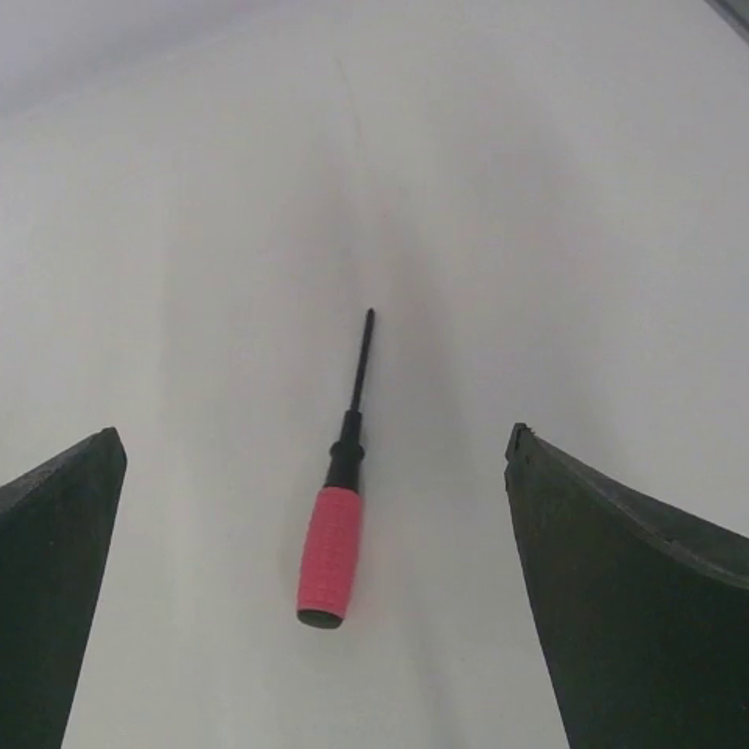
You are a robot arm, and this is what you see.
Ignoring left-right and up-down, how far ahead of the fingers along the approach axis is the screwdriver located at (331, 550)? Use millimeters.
32
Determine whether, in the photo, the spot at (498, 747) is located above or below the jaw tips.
below
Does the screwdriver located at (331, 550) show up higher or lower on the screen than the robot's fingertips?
lower
